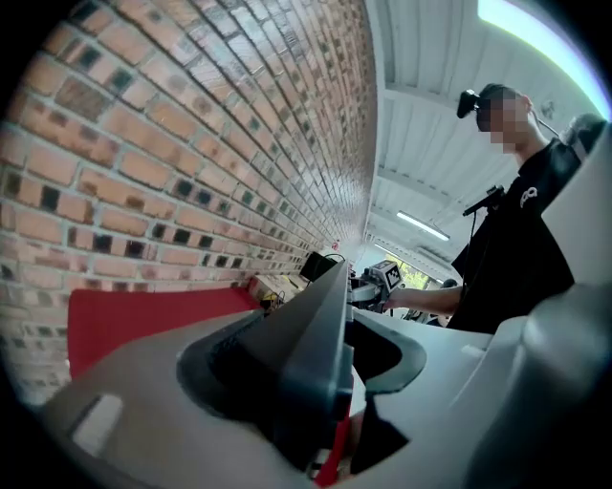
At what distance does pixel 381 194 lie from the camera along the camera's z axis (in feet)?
10.293

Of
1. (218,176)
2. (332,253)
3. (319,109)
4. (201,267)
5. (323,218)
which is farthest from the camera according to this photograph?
(332,253)

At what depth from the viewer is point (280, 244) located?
0.764m

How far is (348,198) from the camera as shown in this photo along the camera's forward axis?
1414 mm

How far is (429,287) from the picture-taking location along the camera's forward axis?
168.37 inches

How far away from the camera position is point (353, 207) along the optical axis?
5.963ft

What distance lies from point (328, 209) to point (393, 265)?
807mm

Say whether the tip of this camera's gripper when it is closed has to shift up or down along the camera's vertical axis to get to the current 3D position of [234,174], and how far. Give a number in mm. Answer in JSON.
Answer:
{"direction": "up", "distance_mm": 250}

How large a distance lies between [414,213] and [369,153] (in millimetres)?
2549

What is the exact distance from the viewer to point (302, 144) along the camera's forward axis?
0.523 meters

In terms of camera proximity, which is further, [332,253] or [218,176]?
[332,253]

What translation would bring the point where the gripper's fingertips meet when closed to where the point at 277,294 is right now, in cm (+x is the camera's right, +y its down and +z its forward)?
(-13.0, 17.9, 50.6)

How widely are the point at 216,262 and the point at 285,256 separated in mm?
461

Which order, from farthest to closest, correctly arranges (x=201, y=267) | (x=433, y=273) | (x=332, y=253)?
1. (x=433, y=273)
2. (x=332, y=253)
3. (x=201, y=267)

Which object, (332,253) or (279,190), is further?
(332,253)

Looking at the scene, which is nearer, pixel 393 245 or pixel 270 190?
pixel 270 190

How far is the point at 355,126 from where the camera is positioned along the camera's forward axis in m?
0.795

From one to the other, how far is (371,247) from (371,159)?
12.566 ft

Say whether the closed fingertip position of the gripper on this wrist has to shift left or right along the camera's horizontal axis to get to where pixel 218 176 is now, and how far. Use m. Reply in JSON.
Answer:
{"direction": "left", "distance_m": 0.238}

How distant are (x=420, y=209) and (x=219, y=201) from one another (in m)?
3.705

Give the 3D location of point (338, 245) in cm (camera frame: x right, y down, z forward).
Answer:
(36.1, 3.5, 151.7)

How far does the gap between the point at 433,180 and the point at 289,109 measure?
2636 millimetres

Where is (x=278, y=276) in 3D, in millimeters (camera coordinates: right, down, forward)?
(-166, 213, 884)

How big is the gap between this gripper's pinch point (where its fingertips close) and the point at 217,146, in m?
0.408

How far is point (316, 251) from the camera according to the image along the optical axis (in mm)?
1350

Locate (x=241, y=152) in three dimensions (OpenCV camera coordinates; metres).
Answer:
(-0.178, -0.254, 0.347)

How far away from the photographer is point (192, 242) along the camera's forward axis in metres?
0.352
